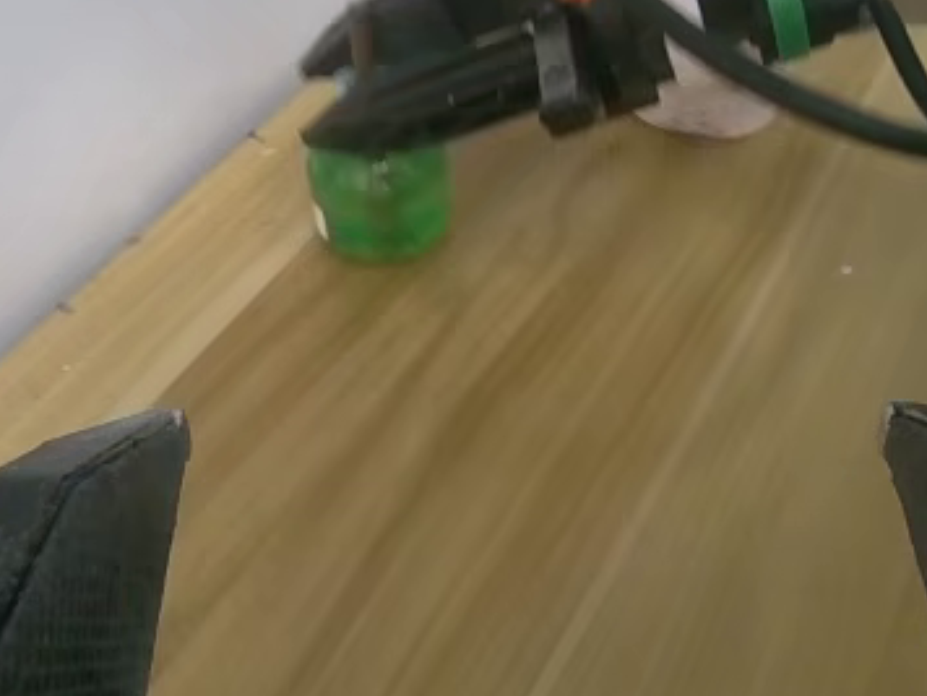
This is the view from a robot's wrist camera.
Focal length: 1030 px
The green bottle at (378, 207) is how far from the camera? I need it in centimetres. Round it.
31
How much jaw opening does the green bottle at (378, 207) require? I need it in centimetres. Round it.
4
